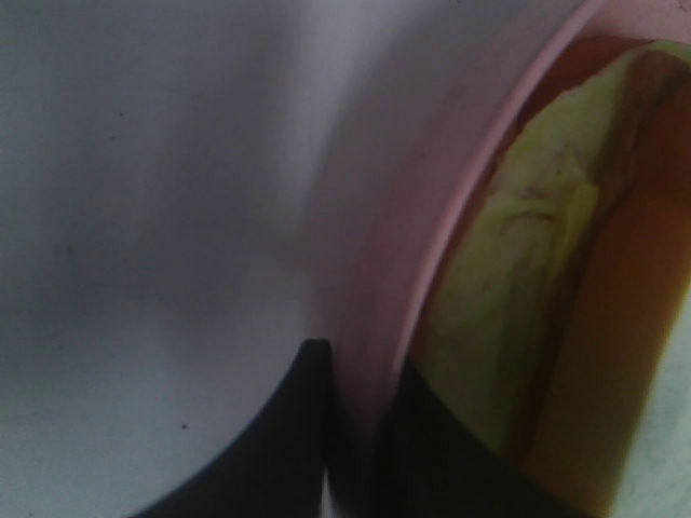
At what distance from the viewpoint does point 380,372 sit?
3.38 inches

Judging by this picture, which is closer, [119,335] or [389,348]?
[389,348]

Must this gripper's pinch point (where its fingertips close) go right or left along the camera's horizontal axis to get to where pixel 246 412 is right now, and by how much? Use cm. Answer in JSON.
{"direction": "left", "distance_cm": 2.9}

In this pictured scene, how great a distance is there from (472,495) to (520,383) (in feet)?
0.174

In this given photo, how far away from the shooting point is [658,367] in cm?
9.9

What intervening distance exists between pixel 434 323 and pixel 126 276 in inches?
2.88

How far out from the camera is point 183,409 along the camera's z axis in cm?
14.4

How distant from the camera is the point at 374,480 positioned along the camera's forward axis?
0.087 m

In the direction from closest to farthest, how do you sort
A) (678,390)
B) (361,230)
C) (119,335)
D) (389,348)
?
1. (389,348)
2. (678,390)
3. (119,335)
4. (361,230)

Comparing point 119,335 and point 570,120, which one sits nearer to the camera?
point 570,120

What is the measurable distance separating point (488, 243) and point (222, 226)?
0.069 meters

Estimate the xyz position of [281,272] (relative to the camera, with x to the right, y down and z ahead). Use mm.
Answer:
(-18, 10, 153)

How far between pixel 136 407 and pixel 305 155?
0.078m

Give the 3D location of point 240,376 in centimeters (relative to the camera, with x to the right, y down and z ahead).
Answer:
(-3.0, 3.9, 15.2)

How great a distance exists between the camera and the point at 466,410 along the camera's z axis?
112 millimetres

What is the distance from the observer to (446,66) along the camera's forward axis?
17.3 centimetres

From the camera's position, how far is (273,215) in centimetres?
14.8

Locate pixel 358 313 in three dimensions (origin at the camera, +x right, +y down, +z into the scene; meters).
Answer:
(0.002, 0.013, 0.090)

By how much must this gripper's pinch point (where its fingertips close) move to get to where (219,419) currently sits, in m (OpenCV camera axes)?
(-0.035, 0.019, 0.031)

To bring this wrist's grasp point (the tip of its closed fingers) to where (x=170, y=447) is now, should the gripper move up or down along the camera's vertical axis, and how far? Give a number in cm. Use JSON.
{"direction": "down", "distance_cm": 2.4}

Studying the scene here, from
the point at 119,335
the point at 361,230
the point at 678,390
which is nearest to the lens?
the point at 678,390

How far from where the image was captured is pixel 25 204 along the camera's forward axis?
0.114m

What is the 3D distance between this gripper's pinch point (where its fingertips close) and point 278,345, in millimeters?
42

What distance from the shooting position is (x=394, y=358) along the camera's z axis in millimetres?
84

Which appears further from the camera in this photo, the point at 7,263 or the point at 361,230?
the point at 361,230

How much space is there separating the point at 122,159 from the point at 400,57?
3.36 inches
